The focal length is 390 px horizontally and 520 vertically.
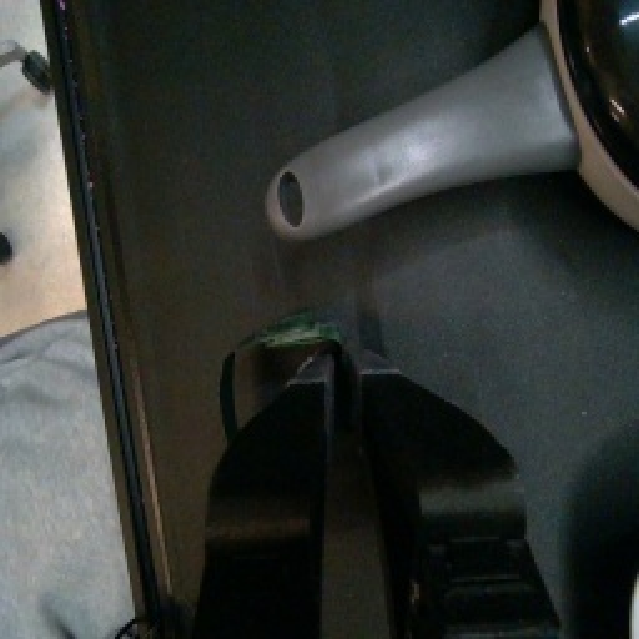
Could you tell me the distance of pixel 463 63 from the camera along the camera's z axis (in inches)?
5.75

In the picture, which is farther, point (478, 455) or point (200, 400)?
point (200, 400)

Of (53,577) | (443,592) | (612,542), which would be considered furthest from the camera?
(53,577)

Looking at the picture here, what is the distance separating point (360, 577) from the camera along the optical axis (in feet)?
0.47

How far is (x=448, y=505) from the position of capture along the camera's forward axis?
7.1 cm

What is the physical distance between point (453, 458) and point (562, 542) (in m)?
0.09

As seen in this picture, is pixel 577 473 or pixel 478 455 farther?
pixel 577 473

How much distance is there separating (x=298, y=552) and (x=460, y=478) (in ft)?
0.10

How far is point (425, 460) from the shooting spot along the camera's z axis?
3.02 inches

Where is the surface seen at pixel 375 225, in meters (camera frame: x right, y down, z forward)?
(0.021, -0.026, 0.149)

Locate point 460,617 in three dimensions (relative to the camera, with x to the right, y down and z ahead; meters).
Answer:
(0.023, 0.037, 0.063)

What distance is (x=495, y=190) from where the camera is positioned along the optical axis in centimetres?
14.2

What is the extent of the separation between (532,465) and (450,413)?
0.07 m

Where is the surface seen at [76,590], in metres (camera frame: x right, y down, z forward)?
(-0.204, 0.170, 0.323)

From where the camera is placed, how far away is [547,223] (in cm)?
13.9

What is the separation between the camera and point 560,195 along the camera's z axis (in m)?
0.14

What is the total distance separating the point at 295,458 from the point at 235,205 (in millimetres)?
102

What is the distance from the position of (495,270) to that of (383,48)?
0.08m

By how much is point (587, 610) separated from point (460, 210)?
0.11 m

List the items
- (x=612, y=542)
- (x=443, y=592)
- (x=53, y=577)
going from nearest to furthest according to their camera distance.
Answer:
(x=443, y=592), (x=612, y=542), (x=53, y=577)

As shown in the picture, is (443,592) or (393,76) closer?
(443,592)

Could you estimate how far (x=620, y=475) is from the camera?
13.1 cm

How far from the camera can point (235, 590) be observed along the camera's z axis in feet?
0.22
